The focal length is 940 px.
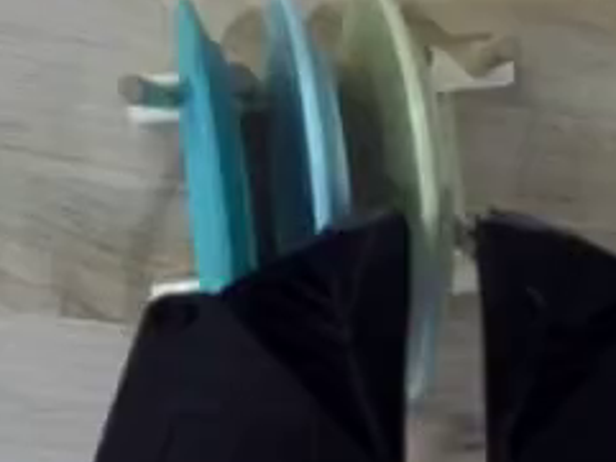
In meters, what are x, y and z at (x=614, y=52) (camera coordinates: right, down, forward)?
(0.108, -0.063, 0.316)

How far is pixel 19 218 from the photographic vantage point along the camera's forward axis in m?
0.326

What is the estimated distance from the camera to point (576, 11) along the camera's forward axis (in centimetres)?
31.5

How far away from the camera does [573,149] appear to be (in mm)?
319

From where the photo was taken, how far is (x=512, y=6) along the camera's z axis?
1.034 ft

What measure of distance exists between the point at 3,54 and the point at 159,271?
8.8cm

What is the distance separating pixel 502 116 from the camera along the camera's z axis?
31.9cm

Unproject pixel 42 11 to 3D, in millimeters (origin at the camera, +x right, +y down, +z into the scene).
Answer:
(-87, -73, 319)

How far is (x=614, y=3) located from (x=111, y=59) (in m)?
0.174

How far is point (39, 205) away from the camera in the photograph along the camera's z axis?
0.325m

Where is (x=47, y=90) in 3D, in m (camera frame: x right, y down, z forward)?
(-0.085, -0.047, 0.322)

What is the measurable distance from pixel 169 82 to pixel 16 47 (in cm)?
5.3

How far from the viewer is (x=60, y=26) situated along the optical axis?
32.0 cm

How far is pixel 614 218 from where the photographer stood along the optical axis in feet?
1.055

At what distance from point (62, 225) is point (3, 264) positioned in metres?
0.023

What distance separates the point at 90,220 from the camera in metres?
0.325
